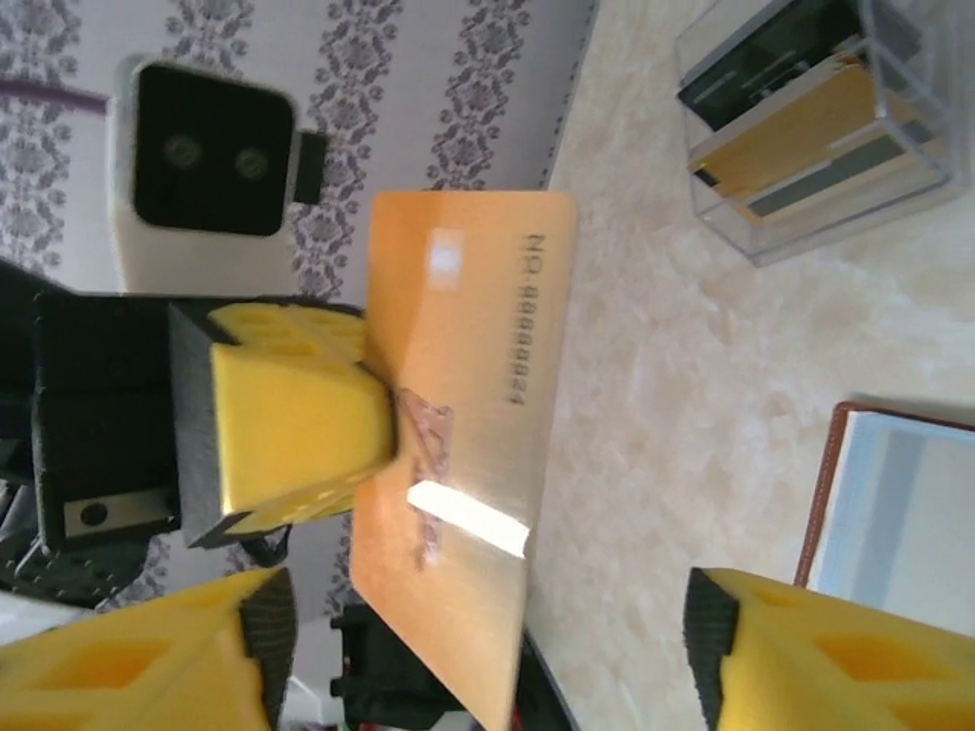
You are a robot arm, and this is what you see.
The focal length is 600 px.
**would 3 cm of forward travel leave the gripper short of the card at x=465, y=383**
Nope

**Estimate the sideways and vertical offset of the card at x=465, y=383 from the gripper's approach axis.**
Left by 0.4 cm and up by 2.8 cm

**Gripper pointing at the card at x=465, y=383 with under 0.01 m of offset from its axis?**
Nope

